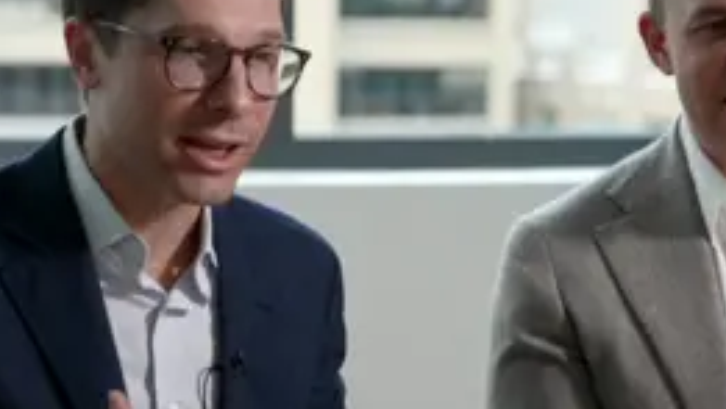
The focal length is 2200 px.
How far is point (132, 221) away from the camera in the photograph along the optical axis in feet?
7.06

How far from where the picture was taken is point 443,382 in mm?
3746

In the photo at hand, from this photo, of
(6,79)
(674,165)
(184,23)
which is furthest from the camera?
(6,79)

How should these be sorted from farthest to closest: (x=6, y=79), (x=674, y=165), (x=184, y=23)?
1. (x=6, y=79)
2. (x=674, y=165)
3. (x=184, y=23)

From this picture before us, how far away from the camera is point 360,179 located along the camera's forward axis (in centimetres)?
372

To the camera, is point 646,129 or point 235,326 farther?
point 646,129

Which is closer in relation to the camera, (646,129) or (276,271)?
(276,271)

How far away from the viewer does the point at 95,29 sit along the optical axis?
2.15 m

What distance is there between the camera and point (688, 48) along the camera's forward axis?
8.05 ft

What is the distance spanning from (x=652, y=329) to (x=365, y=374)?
137 centimetres

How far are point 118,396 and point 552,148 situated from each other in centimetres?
214

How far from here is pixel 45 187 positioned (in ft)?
7.03

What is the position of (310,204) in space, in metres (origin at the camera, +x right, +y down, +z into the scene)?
(-0.09, 0.00, 3.64)

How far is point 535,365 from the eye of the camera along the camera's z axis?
2.42 m

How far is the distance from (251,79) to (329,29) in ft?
6.43

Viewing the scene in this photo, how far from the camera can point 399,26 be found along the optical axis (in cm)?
419

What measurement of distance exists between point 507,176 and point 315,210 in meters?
0.39

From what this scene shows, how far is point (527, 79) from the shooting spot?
4278 mm

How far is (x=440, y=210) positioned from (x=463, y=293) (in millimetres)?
148

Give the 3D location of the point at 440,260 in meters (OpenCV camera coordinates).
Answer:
(0.13, 0.09, 3.73)

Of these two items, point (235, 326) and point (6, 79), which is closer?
point (235, 326)

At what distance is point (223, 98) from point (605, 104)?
2.28m

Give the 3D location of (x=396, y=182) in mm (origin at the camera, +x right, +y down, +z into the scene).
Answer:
(56, -37, 3717)
